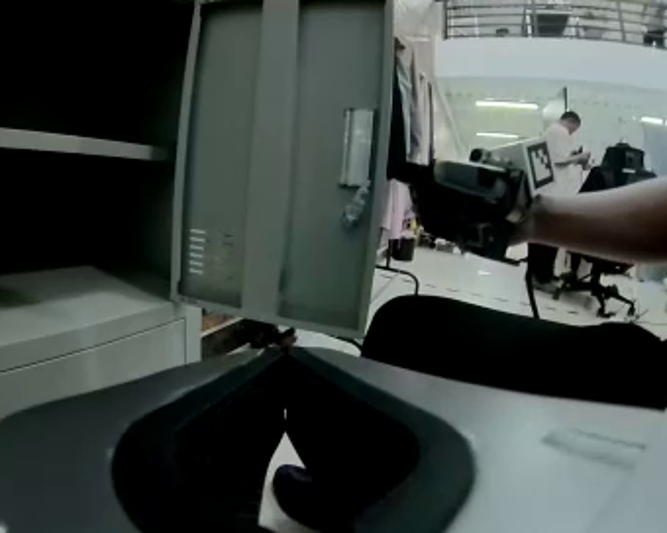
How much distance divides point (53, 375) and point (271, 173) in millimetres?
337

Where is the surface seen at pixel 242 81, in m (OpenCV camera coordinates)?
(-0.111, -0.229, 0.308)

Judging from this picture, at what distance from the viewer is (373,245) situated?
33.8 centimetres

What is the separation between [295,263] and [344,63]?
24.8 cm

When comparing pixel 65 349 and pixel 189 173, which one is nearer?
pixel 65 349

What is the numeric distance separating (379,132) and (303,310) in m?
0.23

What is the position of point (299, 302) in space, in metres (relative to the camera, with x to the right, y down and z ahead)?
(-0.043, 0.046, 0.375)

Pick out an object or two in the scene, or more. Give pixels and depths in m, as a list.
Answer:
- door [287, 153]: 0.324 m

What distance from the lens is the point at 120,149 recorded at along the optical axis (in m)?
0.25

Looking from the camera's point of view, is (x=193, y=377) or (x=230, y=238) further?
(x=230, y=238)

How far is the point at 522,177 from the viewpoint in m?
0.29

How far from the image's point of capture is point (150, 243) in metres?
0.43

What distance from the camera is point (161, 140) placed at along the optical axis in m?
0.38

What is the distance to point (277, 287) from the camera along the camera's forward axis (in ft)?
1.21

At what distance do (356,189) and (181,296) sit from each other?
0.27m

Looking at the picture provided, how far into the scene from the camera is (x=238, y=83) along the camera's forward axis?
310 mm

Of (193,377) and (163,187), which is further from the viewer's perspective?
(163,187)

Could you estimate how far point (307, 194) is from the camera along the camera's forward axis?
0.34 metres
